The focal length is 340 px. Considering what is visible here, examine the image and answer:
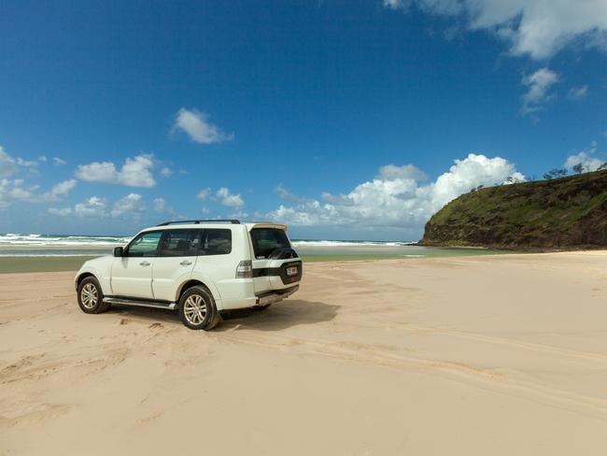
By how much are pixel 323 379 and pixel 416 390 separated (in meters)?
1.07

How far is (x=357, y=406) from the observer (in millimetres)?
3480

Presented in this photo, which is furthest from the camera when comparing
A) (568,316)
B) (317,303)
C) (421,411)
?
(317,303)

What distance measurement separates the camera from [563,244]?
5169 cm

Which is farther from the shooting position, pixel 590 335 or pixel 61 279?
pixel 61 279

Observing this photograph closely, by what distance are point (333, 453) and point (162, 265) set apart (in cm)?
528

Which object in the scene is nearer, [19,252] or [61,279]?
[61,279]

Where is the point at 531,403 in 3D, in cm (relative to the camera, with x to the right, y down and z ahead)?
(236, 181, 355)

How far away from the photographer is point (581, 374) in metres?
4.34

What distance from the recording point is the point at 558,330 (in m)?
6.39

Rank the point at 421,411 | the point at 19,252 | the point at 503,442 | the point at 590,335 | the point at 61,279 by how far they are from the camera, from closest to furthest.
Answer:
the point at 503,442, the point at 421,411, the point at 590,335, the point at 61,279, the point at 19,252

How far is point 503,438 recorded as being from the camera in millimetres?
2920

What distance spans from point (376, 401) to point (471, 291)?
8777 mm

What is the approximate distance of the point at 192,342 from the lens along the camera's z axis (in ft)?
18.4

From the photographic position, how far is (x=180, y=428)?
3092 millimetres

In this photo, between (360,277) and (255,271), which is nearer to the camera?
(255,271)

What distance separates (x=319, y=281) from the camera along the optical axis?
13.5 metres

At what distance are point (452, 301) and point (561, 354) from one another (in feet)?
14.2

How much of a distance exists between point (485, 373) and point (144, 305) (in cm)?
619

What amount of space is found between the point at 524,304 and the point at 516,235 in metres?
60.0

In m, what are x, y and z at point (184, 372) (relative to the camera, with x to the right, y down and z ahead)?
(-1.52, 1.85, 4.41)

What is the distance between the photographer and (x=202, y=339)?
577 centimetres

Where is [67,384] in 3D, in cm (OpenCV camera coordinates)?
(-275, 182, 401)
